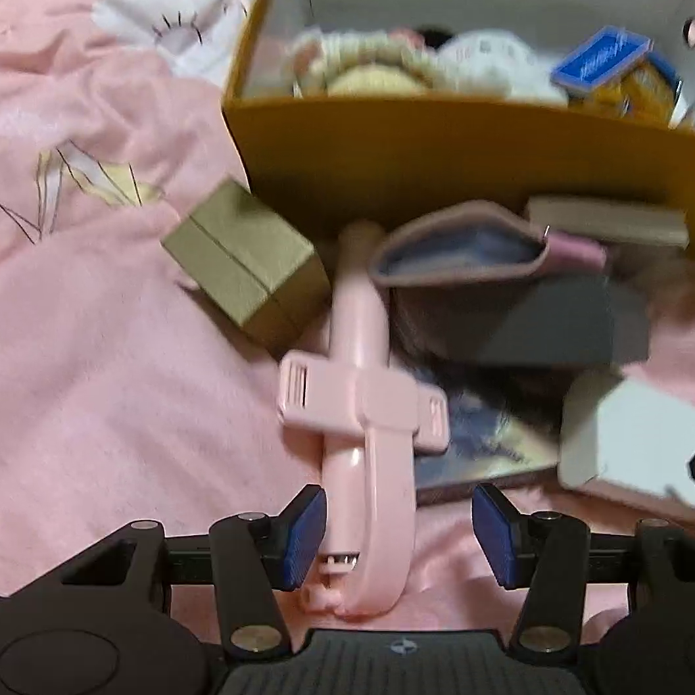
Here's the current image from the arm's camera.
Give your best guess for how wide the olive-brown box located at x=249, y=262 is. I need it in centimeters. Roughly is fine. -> 4
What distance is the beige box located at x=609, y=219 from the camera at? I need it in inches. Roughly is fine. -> 8
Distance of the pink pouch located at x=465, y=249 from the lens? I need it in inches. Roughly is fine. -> 7
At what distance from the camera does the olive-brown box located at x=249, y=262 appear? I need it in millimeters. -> 180
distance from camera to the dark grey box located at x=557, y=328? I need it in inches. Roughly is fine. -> 7
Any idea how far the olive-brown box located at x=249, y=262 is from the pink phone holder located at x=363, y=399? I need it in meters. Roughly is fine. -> 0.07
